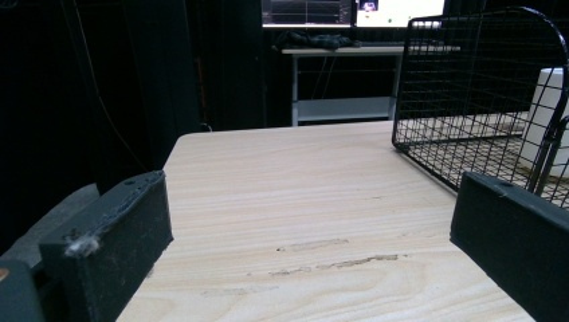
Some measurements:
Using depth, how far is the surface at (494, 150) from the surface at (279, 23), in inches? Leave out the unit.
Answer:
78.5
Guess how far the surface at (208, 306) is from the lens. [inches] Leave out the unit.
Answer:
7.0
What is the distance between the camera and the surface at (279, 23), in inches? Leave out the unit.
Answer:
82.8
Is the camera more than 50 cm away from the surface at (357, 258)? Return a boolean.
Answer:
false
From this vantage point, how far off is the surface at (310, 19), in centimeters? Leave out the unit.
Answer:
211.6
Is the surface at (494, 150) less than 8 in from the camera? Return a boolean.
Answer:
false
